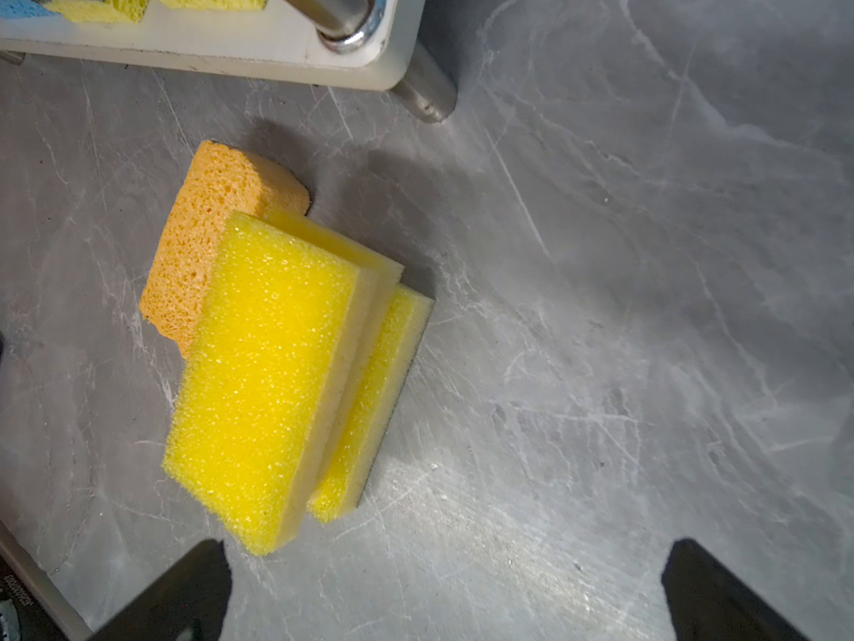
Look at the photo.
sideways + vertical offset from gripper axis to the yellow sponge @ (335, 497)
Left: 5.4 centimetres, then down: 8.0 centimetres
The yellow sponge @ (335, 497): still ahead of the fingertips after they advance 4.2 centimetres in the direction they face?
Yep
